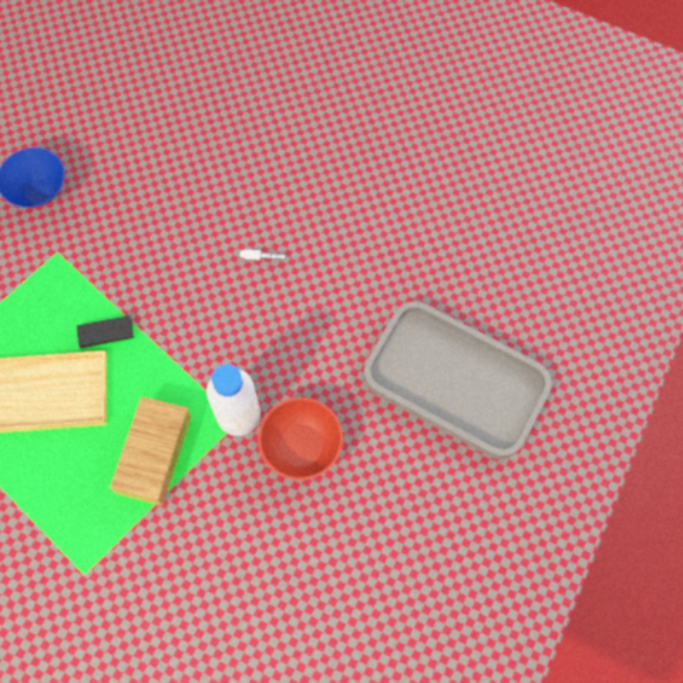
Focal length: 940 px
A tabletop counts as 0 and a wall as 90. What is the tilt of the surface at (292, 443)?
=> 0°.
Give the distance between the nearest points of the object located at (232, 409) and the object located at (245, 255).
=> 6.5 inches.
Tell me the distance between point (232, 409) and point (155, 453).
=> 4.3 inches.
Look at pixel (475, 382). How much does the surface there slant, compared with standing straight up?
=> 90°.
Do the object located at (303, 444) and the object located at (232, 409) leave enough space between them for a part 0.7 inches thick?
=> No.
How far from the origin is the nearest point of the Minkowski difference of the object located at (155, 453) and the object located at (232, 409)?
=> 1.1 inches.
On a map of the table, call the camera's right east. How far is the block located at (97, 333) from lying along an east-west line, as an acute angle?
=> 12°.
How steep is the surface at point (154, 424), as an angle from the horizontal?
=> 0°.
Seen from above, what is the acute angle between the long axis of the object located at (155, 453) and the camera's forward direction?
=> 13°.
